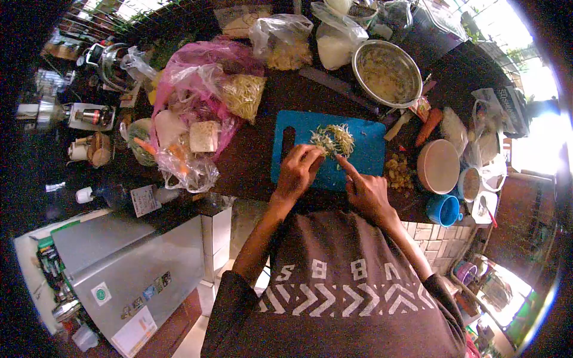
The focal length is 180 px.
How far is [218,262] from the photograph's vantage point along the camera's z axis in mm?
1287

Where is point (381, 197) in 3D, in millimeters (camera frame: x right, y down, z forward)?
(205, 29, 373)

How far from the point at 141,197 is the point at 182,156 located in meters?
0.710

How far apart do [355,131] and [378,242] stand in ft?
0.935

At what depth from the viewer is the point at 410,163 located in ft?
1.430

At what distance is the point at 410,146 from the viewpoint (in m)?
0.428

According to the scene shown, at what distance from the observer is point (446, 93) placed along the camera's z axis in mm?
380

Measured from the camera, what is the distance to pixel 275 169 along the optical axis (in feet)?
1.564

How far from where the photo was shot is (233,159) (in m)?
0.475

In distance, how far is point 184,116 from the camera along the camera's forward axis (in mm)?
421

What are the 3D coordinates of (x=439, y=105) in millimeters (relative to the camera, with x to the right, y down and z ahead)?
(475, -249, 391)

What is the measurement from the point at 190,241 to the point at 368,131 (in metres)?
1.176

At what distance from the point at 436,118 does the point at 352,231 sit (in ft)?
1.468

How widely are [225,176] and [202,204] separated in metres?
0.767

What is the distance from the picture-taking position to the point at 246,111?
42.5 cm

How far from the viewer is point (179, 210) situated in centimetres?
99.3

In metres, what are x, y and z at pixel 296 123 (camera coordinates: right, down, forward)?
(0.018, -0.157, 0.452)

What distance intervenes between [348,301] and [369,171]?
36.0 centimetres
